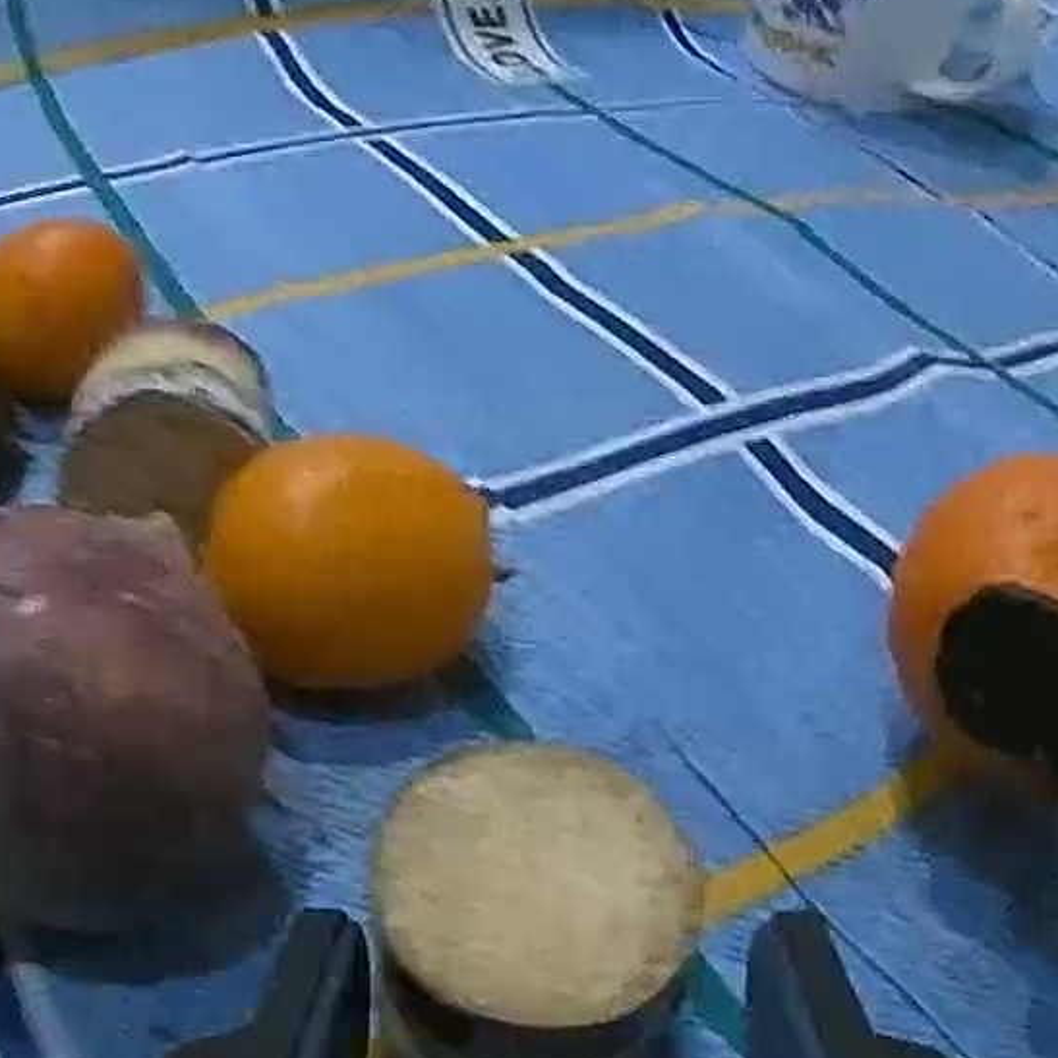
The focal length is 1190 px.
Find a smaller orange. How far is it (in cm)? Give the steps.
Pixel: (347, 550)
Endpoints: (349, 436), (349, 689)
Size in the image = 689 - 436 = 253 px
Physical size ≈ 3.4 cm
Distance = focal length × physical size / size in the image = 1190 × 3.4 / 253 = 16.0 cm
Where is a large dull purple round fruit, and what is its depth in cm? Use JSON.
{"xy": [57, 706], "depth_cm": 10.8}
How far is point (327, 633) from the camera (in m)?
0.151
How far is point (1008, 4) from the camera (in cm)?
33.0
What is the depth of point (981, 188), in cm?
34.5
